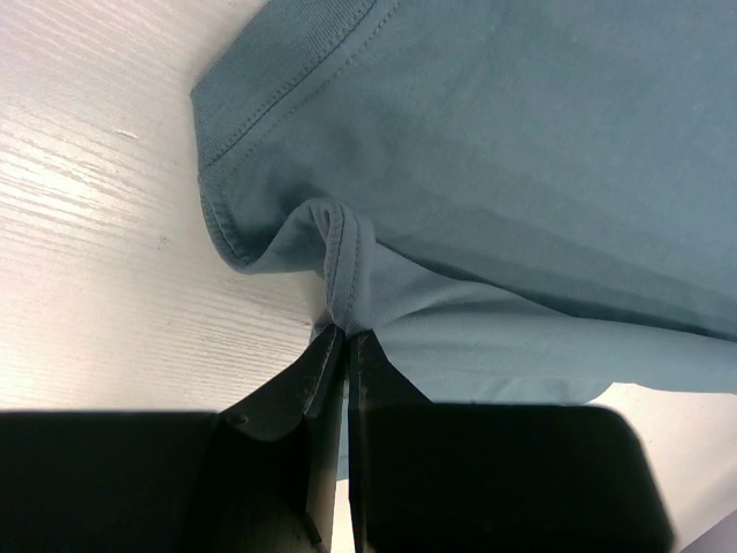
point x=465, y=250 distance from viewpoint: 8.6 inches.
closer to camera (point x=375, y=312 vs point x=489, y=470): Point x=489, y=470.
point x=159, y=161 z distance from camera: 6.2 inches.
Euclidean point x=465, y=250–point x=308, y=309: 3.2 inches.
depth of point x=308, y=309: 8.4 inches.
